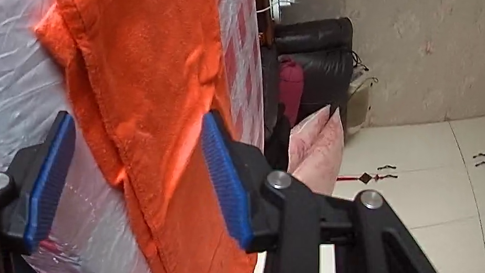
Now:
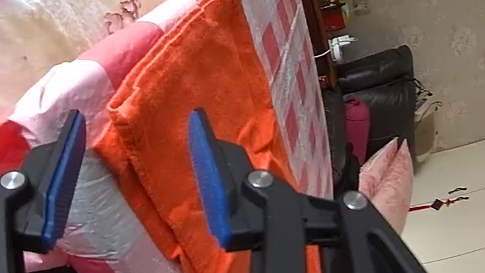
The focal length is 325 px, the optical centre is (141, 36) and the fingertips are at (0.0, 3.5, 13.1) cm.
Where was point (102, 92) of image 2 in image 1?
out of view
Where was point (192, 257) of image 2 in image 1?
[137, 187]
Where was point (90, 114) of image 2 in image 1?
out of view
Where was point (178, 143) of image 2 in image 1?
[126, 47]
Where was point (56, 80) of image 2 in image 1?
out of view
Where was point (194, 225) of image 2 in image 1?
[142, 148]
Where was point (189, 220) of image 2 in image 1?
[137, 141]
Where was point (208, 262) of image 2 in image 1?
[154, 195]
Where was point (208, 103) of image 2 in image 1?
[160, 16]
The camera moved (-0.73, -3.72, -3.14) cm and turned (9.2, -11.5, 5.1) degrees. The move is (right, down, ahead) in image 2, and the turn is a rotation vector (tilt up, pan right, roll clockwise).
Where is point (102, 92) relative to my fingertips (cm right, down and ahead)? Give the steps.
In image 1: out of view, so can't triangulate
Depth by eye ≈ 14.5 cm
Right of the camera = (x - centre x) × depth / focal length = (102 - 141) × 14.5 / 325 = -1.7 cm
Down from the camera = (y - centre y) × depth / focal length = (92 - 36) × 14.5 / 325 = 2.5 cm
Offset = (right, down, depth) - fingertips = (-1.7, 2.5, 14.5) - (0.0, 3.5, 13.1) = (-1.7, -1.0, 1.4) cm
If I closed now, would that point be between the fingertips? no
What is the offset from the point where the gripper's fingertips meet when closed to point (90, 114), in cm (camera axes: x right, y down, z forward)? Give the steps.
In image 1: out of view, so can't triangulate
Depth by eye ≈ 13.8 cm
Right of the camera = (x - centre x) × depth / focal length = (90 - 141) × 13.8 / 325 = -2.2 cm
Down from the camera = (y - centre y) × depth / focal length = (114 - 36) × 13.8 / 325 = 3.3 cm
Offset = (right, down, depth) - fingertips = (-2.2, 3.3, 13.8) - (0.0, 3.5, 13.1) = (-2.2, -0.2, 0.7) cm
If I closed now, would that point be between the fingertips? maybe
